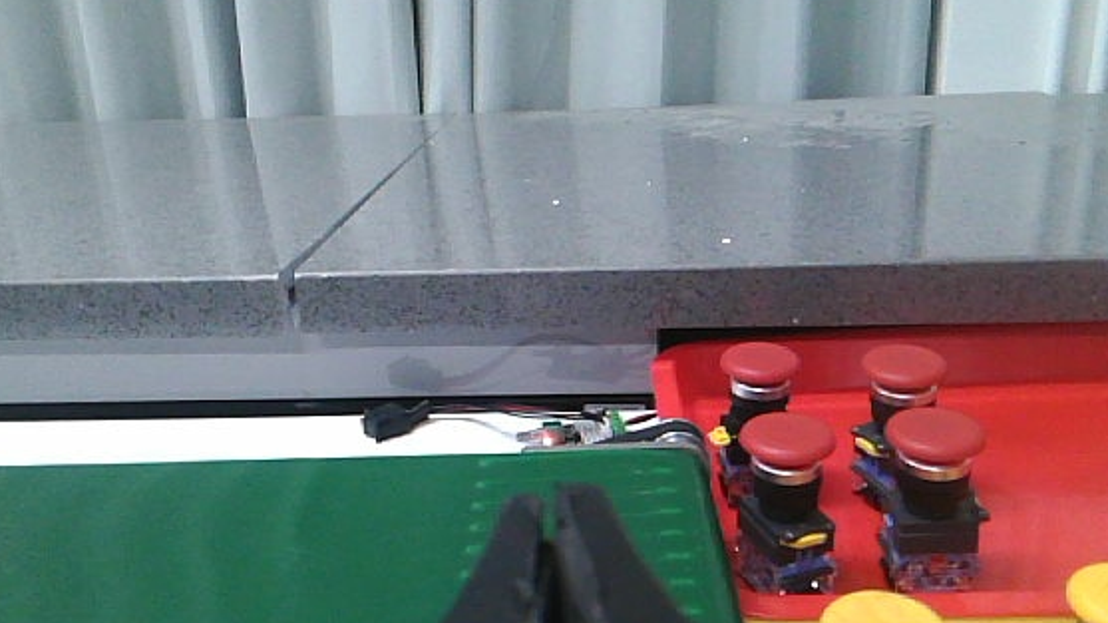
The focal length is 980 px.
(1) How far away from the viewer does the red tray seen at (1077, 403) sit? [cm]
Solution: 56 centimeters
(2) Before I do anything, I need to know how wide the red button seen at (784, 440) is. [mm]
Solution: 37 millimeters
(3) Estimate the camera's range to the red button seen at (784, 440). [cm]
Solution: 40 centimeters
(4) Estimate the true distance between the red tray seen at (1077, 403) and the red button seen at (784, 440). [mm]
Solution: 264 millimeters
